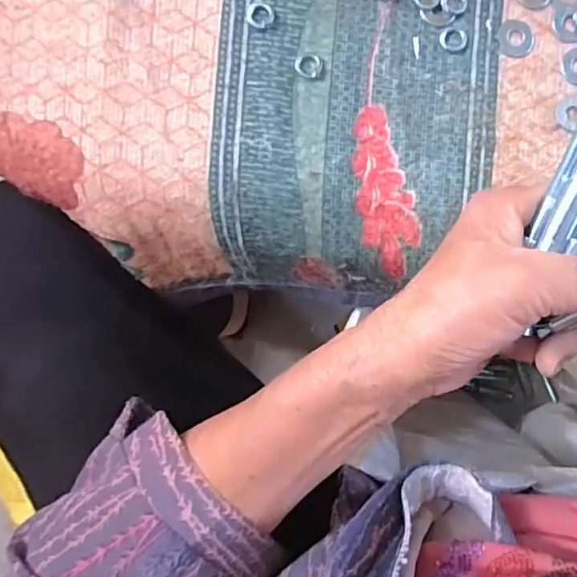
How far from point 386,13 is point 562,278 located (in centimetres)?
16.2

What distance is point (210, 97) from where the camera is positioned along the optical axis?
285 mm

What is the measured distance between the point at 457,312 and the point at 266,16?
176mm

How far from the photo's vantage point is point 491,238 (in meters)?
0.221

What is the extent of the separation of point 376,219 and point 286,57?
3.65 inches

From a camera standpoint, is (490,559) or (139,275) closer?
(490,559)

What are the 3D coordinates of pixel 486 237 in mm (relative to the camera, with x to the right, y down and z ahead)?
(84, -22, 222)

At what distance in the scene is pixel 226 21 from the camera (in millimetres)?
281

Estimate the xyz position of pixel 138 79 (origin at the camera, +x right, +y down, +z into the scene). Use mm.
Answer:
(-71, -104, 288)

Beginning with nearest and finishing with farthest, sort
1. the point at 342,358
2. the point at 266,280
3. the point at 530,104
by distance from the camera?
1. the point at 342,358
2. the point at 530,104
3. the point at 266,280

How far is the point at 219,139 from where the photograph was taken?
283 millimetres

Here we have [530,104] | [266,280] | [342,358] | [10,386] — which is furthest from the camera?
[266,280]

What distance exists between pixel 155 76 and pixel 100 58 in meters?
0.027

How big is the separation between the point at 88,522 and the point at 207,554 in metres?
0.055

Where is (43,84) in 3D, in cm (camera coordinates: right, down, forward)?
(-11.7, -10.2, 29.9)

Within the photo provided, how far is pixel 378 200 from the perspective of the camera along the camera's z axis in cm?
27.8

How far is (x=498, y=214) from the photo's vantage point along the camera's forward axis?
225 millimetres

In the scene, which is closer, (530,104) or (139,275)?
(530,104)

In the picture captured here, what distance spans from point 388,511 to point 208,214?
0.587ft

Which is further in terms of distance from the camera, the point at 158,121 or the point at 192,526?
the point at 158,121

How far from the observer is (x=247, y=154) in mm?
282

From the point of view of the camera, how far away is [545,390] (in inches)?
27.30

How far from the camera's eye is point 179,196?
290 mm
